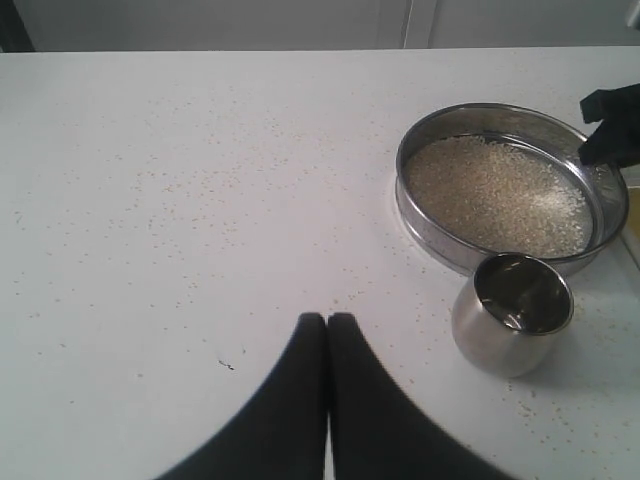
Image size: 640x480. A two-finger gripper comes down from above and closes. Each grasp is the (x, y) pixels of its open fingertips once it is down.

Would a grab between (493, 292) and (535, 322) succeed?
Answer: No

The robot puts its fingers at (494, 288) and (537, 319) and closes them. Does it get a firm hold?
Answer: No

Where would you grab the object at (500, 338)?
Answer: [[456, 275], [574, 343]]

